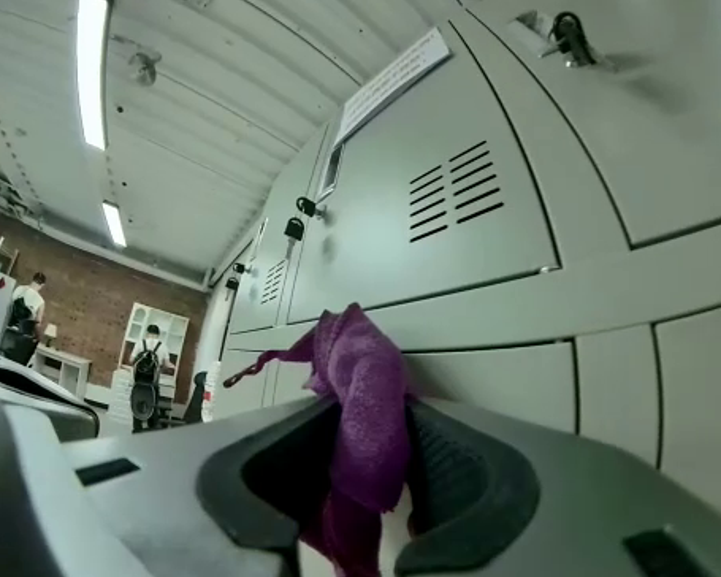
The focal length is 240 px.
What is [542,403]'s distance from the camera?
2.96 inches

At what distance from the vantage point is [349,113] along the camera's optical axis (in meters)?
0.356

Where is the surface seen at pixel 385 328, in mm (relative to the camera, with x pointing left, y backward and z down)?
(-16, -152, 26)

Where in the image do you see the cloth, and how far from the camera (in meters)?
(362, 430), 0.081 meters

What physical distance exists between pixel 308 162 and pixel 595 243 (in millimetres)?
470

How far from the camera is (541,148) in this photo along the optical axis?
100 millimetres

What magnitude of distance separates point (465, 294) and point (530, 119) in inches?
4.68

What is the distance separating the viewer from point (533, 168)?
0.102m

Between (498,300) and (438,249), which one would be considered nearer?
(498,300)

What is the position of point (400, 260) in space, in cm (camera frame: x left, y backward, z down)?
(-2.7, -16.1, -1.9)

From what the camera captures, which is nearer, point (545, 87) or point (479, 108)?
point (545, 87)

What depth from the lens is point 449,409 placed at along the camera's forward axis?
8.3cm

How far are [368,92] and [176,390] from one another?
4.790 metres

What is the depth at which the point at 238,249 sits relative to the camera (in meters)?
2.950

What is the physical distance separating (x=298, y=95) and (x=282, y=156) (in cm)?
55.5

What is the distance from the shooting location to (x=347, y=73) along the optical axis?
1.120 metres

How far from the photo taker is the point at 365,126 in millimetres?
287

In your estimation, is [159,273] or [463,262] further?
[159,273]
